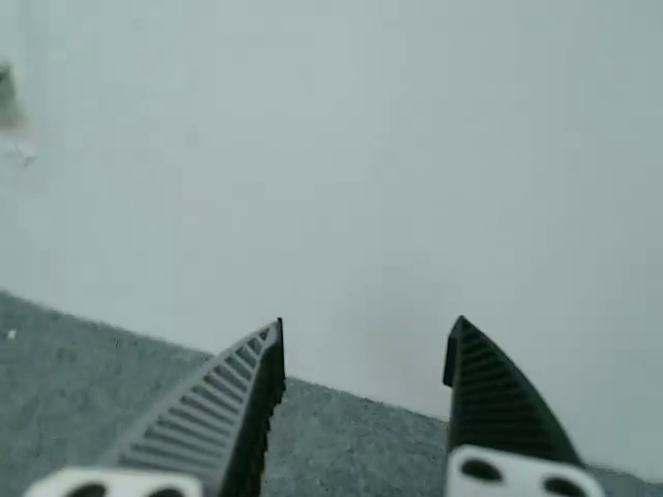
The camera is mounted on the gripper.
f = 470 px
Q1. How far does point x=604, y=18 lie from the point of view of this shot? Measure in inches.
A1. Approx. 9.0 inches.

